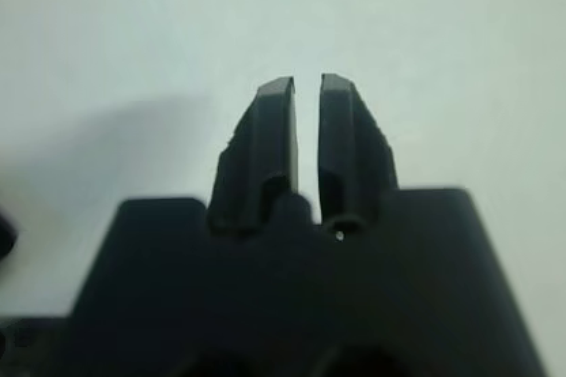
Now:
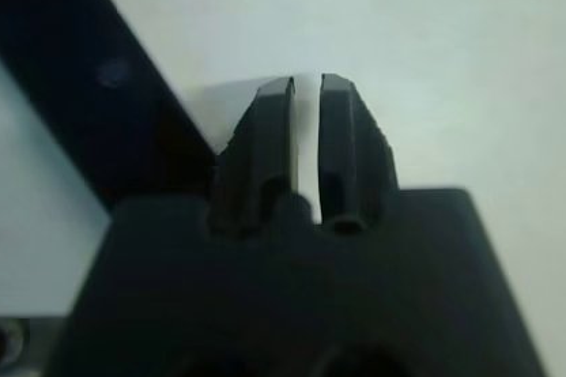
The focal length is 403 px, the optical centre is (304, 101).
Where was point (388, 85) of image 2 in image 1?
[164, 119]
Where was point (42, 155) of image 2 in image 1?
out of view
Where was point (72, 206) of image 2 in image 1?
out of view
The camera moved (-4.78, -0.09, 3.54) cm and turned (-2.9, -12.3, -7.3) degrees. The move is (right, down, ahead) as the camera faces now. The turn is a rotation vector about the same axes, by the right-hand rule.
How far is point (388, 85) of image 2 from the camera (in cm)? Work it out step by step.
In image 1: (164, 119)
Lens distortion: small
Corrected for the turn = (164, 119) rotated by (2.9, 12.3, 7.3) degrees = (256, 86)
Parallax in x = 256 - 388 = -132 px
Pixels from centre = 256 - 304 = -48 px
Depth = (focal length * move right - pixels from centre * move ahead) / parallax = (403 * (-4.78) - (-48) * 3.54) / (-132) = (-1926.34 - (-169.92)) / (-132) = -1756.42 / (-132) = 13.3 cm
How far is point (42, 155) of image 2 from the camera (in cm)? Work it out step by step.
In image 1: out of view, so can't triangulate
Estimated depth: about 10.4 cm
